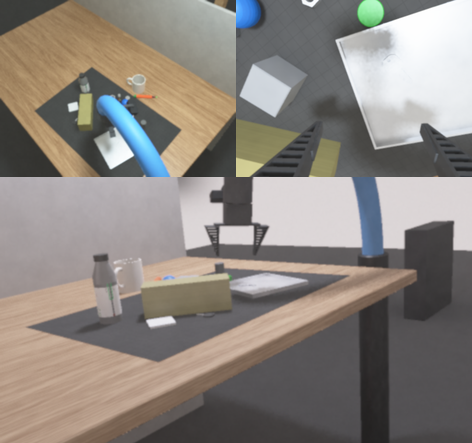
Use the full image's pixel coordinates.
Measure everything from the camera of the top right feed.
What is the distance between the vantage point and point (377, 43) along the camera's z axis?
0.660 ft

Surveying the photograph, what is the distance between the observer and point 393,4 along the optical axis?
184 mm

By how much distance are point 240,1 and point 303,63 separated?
94 millimetres

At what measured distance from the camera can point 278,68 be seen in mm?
207

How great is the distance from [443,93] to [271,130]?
0.262 m

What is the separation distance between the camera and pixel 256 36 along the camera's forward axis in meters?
0.223

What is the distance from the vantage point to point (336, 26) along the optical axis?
20.3 cm

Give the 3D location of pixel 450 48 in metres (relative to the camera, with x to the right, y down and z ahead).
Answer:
(0.115, -0.048, 0.191)

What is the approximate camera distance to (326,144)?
0.874 ft

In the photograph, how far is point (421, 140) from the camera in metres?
0.239

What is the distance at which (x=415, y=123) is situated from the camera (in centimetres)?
23.8

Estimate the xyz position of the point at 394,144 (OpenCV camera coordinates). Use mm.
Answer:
(61, 82, 249)

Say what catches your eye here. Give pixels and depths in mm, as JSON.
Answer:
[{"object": "tray", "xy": [435, 68], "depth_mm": 203}, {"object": "cylinder", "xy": [370, 12], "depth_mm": 172}, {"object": "ball", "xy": [237, 7], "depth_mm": 173}, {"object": "block", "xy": [273, 84], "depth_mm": 192}]
